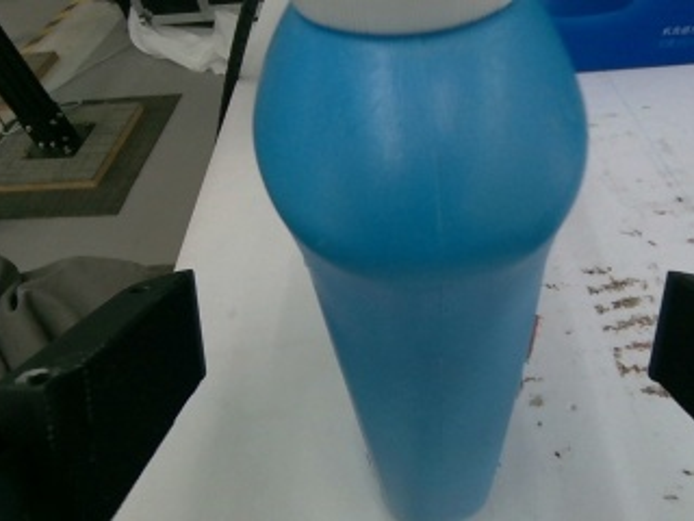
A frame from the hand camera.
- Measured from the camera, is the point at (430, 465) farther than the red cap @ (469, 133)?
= Not in frame.
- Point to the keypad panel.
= Not in the image.
- Depth estimate for the point at (486, 146), please. Report lengths in cm. Digits only.
= 5.5
- depth check: the point at (582, 361) beyond the bottle @ (421, 237)?
= Yes.
